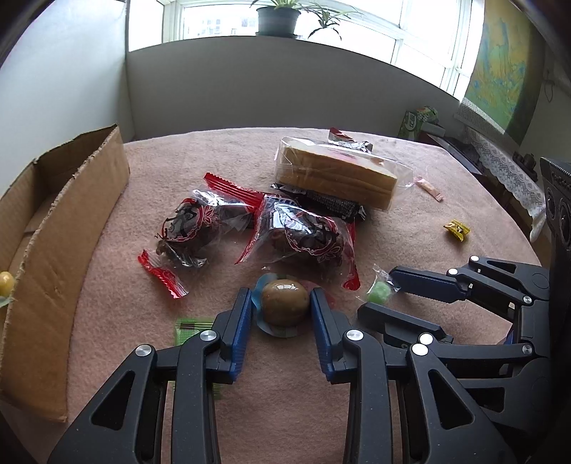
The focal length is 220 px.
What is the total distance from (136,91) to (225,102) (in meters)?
0.323

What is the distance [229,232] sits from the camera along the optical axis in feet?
0.531

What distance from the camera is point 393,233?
18.2 centimetres

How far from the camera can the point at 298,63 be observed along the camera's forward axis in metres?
0.569

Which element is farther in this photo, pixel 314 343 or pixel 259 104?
pixel 259 104

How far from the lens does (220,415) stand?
0.260 feet

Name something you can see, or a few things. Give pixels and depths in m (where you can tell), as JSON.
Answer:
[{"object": "yellow snack", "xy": [5, 282]}, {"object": "bagged bread loaf", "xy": [335, 175], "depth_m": 0.164}, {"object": "brown round snack", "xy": [284, 302], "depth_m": 0.110}, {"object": "cardboard box", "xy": [68, 214]}, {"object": "green packet", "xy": [189, 327], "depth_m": 0.109}]

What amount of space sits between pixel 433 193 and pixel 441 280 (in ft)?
0.628

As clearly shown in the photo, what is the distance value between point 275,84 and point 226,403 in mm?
801

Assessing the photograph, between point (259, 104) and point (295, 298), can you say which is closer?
point (295, 298)

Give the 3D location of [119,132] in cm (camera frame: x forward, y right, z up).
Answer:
(15.5, -16.1, 10.4)

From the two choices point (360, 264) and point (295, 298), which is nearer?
point (295, 298)

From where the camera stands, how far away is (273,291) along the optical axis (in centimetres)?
11.4

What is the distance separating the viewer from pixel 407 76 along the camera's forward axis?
63.2cm

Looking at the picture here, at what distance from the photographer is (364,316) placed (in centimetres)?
12.0

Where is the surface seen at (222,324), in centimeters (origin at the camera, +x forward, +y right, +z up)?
(8.8, -2.6, -3.8)

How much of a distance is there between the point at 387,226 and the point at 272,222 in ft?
0.391

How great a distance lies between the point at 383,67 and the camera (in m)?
0.602
